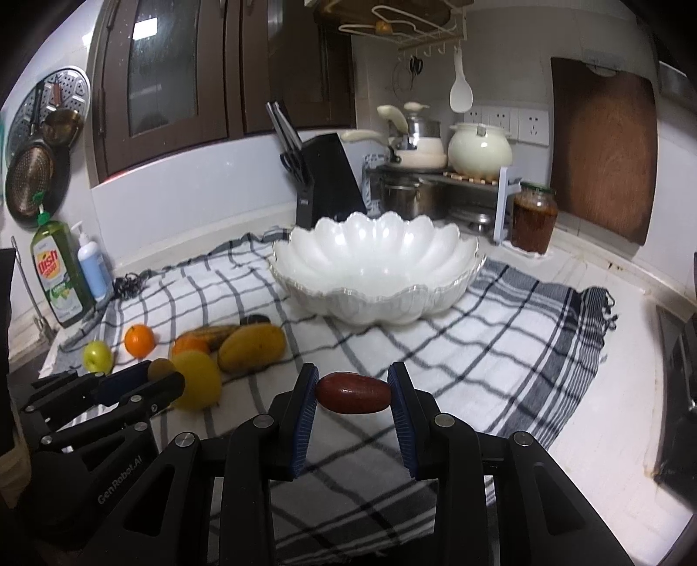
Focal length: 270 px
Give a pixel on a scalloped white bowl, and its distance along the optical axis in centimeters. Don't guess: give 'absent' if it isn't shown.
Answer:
(375, 270), 42.6cm
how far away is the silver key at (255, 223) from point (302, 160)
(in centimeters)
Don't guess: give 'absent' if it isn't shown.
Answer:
absent
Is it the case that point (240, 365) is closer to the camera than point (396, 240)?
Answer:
yes
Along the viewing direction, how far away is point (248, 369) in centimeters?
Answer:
about 25.1cm
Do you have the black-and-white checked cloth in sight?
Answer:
yes
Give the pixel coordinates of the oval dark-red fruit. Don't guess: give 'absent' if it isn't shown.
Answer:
(353, 394)
